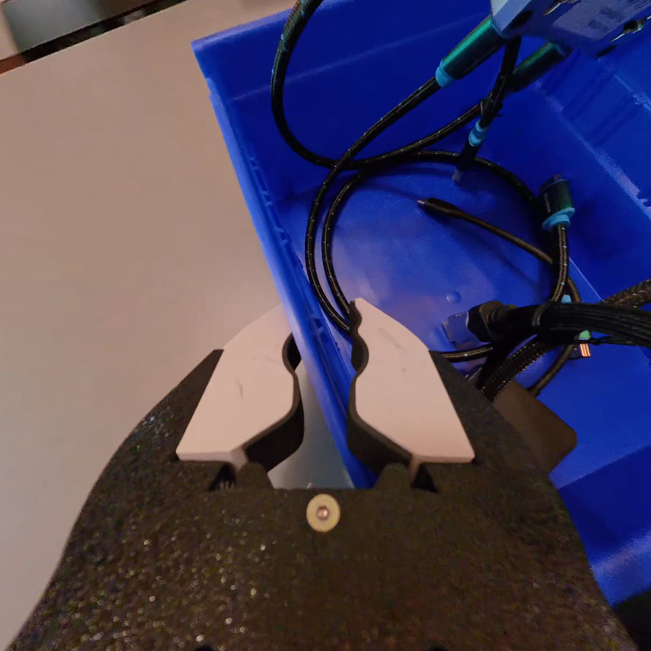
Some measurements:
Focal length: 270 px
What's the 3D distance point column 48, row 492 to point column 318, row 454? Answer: 17.3 centimetres
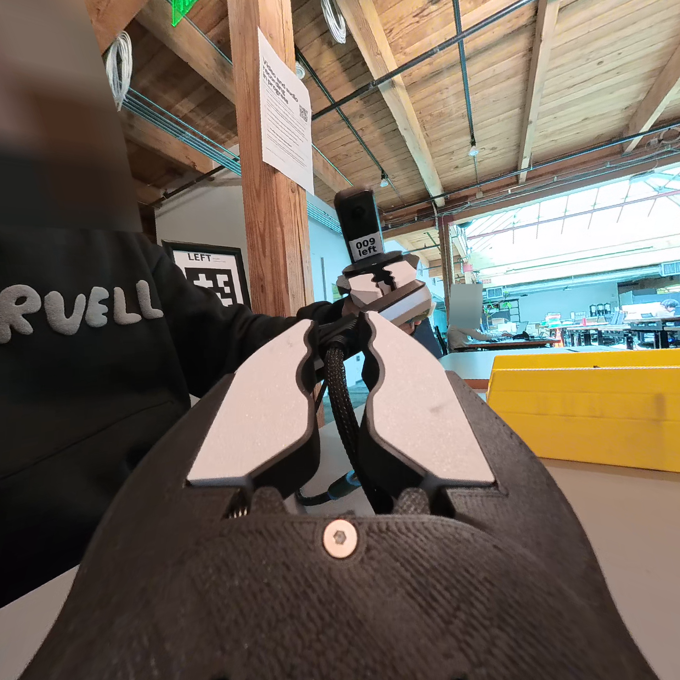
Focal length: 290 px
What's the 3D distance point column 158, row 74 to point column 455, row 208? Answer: 430.9 centimetres
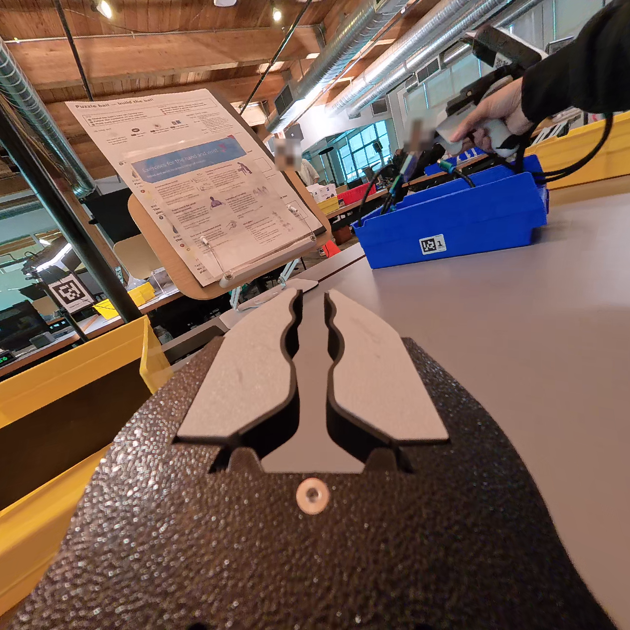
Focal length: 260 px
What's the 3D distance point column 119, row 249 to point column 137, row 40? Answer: 378.8 centimetres
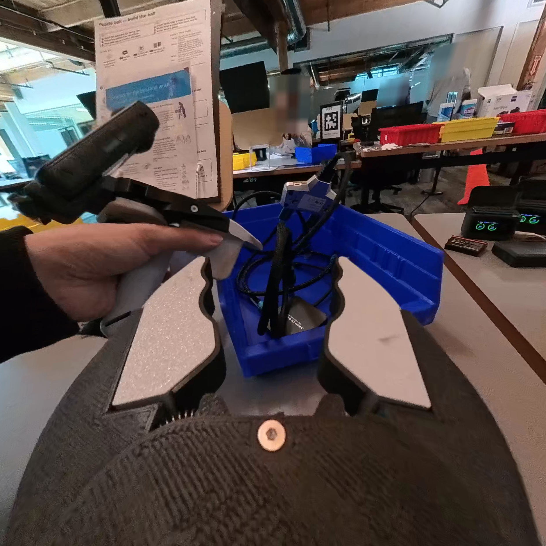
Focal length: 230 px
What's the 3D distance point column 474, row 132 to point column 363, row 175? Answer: 66.6 centimetres
